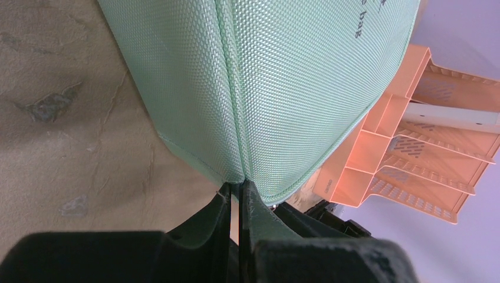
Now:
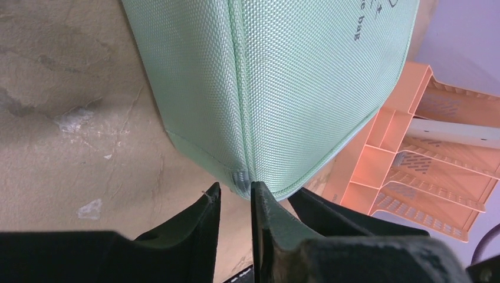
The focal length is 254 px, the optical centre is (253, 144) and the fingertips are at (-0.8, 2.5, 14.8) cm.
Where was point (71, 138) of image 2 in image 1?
[47, 129]
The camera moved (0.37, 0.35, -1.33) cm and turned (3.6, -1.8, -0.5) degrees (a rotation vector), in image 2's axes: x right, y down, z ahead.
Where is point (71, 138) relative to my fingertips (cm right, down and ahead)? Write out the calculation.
Match in image 1: (47, 129)
Lens distortion: small
With the camera's turn undone = (47, 129) rotated by (-3.6, 1.8, 0.5) degrees = (60, 143)
Shift in x = 60 − 71 = -11 px
Pixels from centre = 60 − 253 = -193 px
Depth = (focal length × move right − pixels from centre × move ahead) ÷ shift = (254 × 0.37 − (-193) × (-1.33)) ÷ (-11) = (93.98 − 256.69) ÷ (-11) = -162.71 ÷ (-11) = 14.8 cm
Right of the camera ≈ -10.8 cm
Down from the camera ≈ -0.3 cm
From the fingertips = (right, down, depth) − fingertips = (-10.8, -0.3, 14.8) − (-0.8, 2.5, 14.8) = (-10.0, -2.8, 0.0) cm
Between the fingers? no
